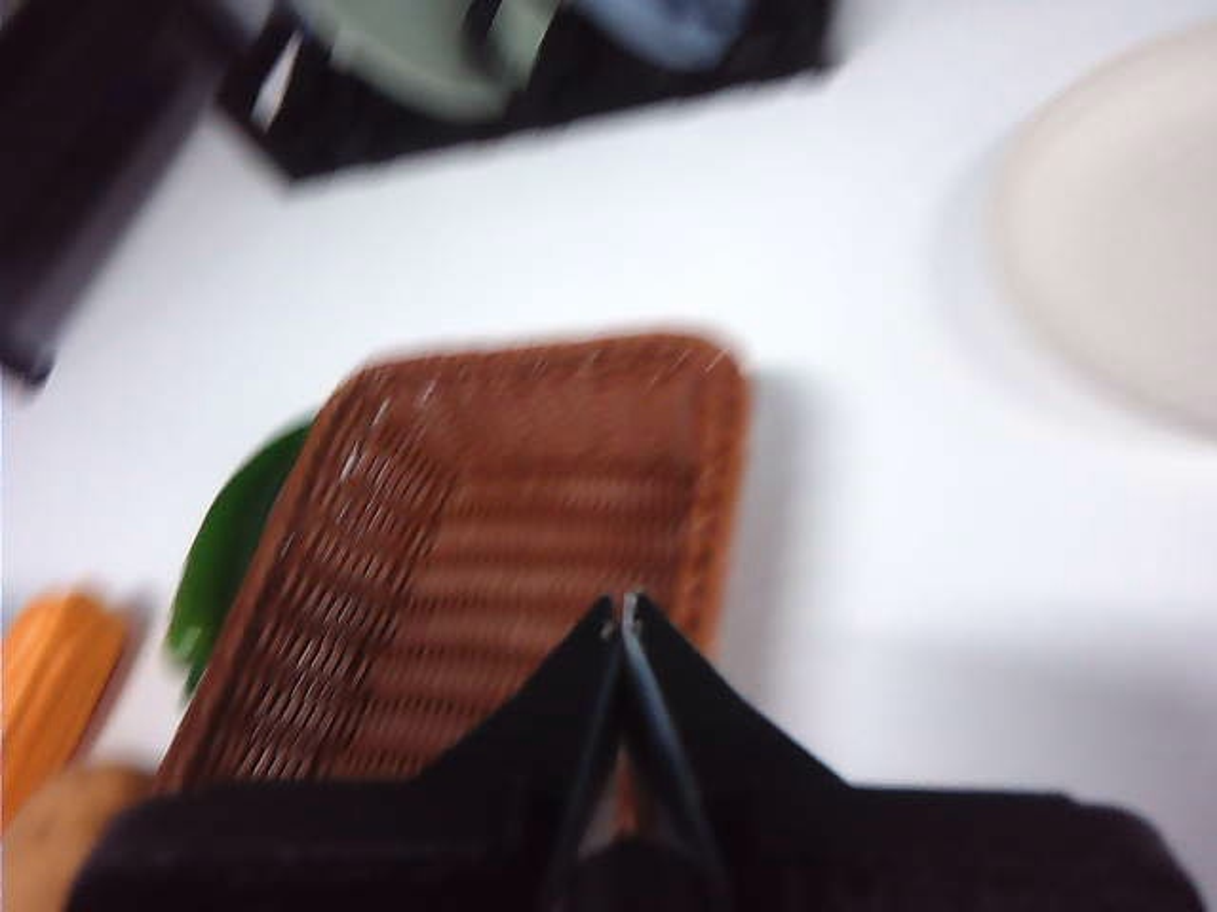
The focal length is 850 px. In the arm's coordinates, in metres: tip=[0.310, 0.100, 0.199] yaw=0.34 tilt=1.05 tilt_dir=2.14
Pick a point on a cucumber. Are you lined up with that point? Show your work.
Cucumber: at (231, 551)
Spot straight below the gripper: (833, 857)
Error right in the picture ≈ -0.232 m
Error up in the picture ≈ 0.128 m
Picture right, in the arm's axes = (cos(yaw), sin(yaw)) = (cos(0.34), sin(0.34)) = (0.943, 0.333)
Picture up, in the arm's axes = (-sin(yaw), cos(yaw)) = (-0.333, 0.943)
Move = error right · picture right + error up · picture up = -0.232 · (0.943, 0.333) + 0.128 · (-0.333, 0.943) = (-0.261, 0.043) m
New position = tip + move = (0.310, 0.100) + (-0.261, 0.043) = (0.049, 0.143) m
Length of the move = √((-0.261)² + 0.043²) = 0.265 m
Lined up (within 0.02 m)? 0.265 ≥ 0.02, so no
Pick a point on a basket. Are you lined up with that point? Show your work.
Basket: at (516, 515)
Spot straight below the gripper: (833, 857)
Error right in the picture ≈ -0.114 m
Error up in the picture ≈ 0.141 m
Picture right, in the arm's axes = (cos(yaw), sin(yaw)) = (cos(0.34), sin(0.34)) = (0.943, 0.333)
Picture up, in the arm's axes = (-sin(yaw), cos(yaw)) = (-0.333, 0.943)
Move = error right · picture right + error up · picture up = -0.114 · (0.943, 0.333) + 0.141 · (-0.333, 0.943) = (-0.154, 0.095) m
New position = tip + move = (0.310, 0.100) + (-0.154, 0.095) = (0.156, 0.195) m
Length of the move = √((-0.154)² + 0.095²) = 0.181 m
Lined up (within 0.02 m)? 0.181 ≥ 0.02, so no
